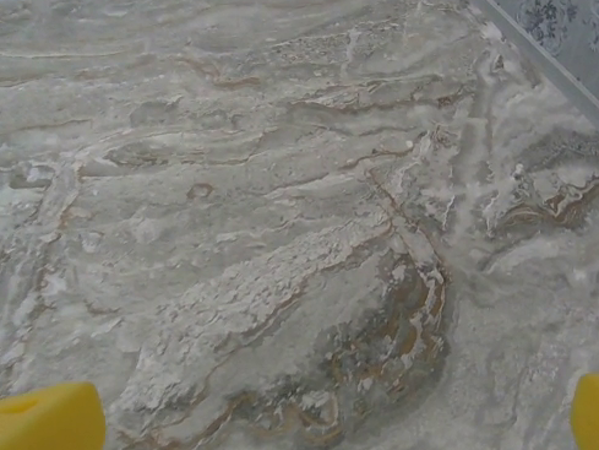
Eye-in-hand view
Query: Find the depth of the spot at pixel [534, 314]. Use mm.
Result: Close to 213 mm.
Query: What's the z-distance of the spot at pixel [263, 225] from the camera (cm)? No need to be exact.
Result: About 26 cm from the camera.
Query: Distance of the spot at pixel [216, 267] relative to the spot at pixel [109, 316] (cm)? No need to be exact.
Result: It comes to 5 cm.
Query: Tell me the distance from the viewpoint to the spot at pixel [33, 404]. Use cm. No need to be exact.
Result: It's roughly 8 cm from the lens.
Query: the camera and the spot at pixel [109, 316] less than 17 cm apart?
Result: no
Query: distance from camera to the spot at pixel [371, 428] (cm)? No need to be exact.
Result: 19 cm or so.
